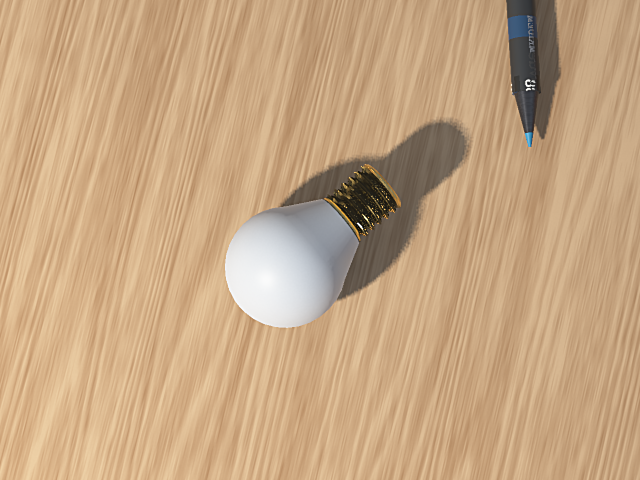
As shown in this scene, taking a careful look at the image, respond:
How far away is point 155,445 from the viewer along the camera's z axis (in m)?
1.257

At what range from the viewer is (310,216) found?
1.232 metres

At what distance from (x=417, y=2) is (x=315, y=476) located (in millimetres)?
225

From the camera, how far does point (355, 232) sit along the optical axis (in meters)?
1.239

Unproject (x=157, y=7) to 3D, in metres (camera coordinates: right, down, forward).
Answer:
(-0.075, -0.107, 1.289)

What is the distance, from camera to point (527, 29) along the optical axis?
1.280m

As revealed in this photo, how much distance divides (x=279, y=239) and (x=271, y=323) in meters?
0.040

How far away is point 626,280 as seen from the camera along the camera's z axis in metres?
1.277

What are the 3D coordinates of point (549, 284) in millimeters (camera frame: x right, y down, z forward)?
(105, 20, 1275)

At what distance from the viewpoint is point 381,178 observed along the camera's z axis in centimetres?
124.0

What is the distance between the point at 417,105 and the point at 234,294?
0.129 metres

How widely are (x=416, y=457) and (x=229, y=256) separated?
0.126 m

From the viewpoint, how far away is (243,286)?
122.7 centimetres

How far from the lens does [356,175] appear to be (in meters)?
1.253

